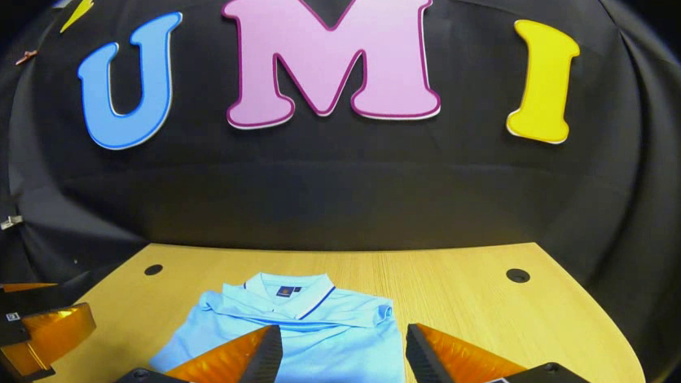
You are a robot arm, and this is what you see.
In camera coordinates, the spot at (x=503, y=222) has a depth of 51cm.
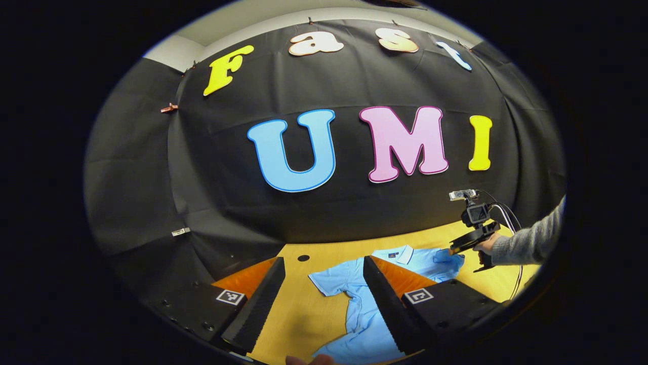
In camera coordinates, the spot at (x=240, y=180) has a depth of 64cm.
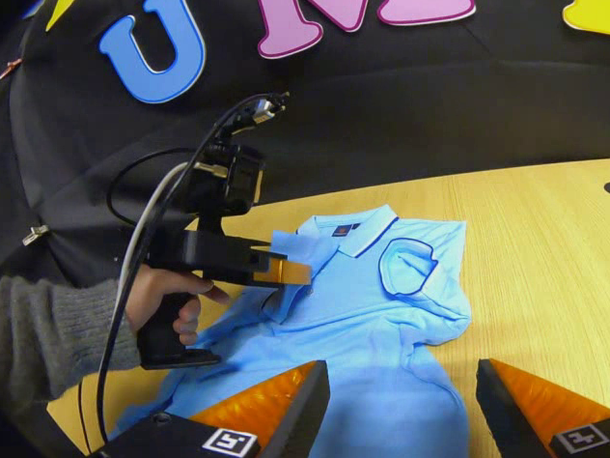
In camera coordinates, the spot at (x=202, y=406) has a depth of 26cm.
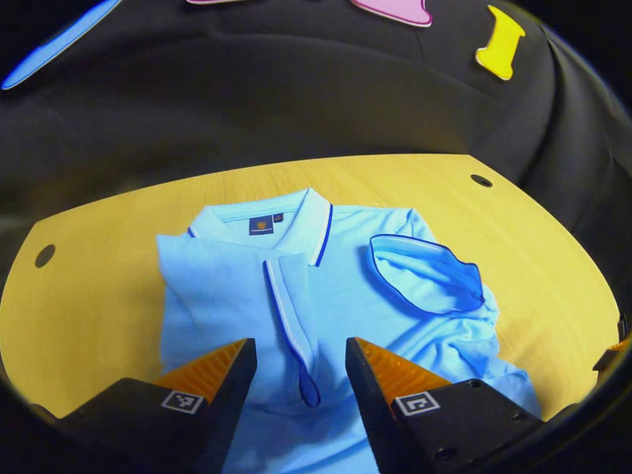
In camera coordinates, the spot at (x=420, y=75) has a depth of 28cm.
